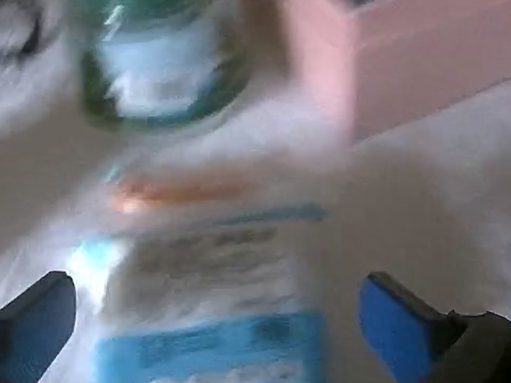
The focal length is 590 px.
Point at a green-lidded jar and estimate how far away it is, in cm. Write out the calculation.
Location: (157, 36)
Edges: (74, 41), (236, 13)
Apparent span = √((236 - 74)² + (41 - 13)²) = 164 px
Actual span ≈ 7.0 cm
Distance from the camera = focal length · actual span / apparent span = 590 · 7.0 / 164 = 25.2 cm
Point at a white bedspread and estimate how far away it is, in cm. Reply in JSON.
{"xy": [468, 209], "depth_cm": 23.2}
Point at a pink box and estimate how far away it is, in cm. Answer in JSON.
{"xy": [379, 65], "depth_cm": 23.6}
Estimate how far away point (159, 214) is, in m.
0.238
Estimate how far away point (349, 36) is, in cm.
22.4
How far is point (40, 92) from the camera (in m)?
0.312
